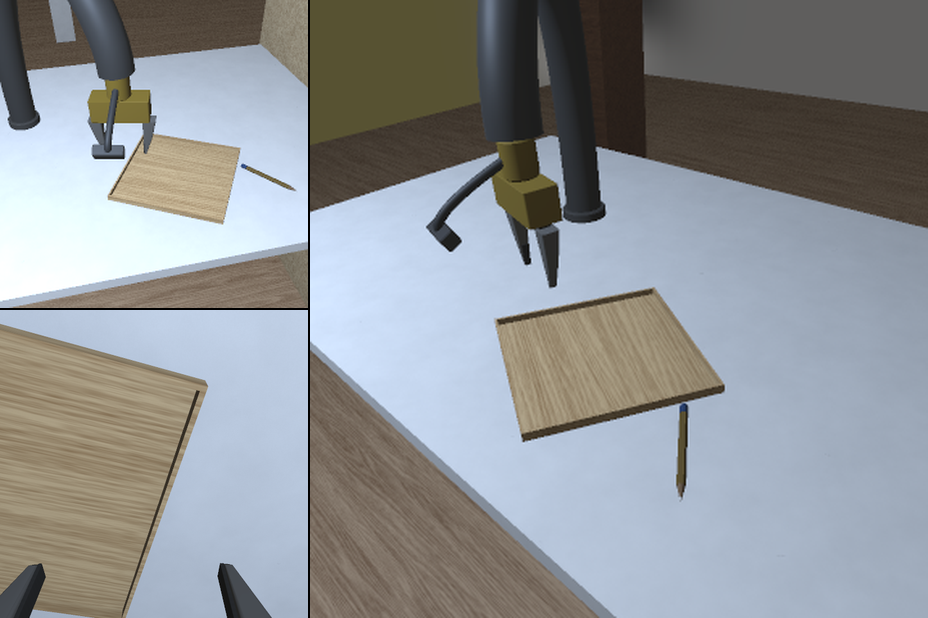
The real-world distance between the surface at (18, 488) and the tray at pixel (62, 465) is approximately 43 millimetres.
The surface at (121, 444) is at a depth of 187 millimetres.
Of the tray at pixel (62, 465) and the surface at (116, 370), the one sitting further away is the tray at pixel (62, 465).
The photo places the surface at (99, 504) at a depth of 216 millimetres.
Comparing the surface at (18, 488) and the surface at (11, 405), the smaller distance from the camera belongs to the surface at (11, 405).
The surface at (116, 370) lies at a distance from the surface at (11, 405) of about 72 millimetres.
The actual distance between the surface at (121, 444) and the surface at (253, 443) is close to 93 millimetres.
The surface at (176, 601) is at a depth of 290 millimetres.
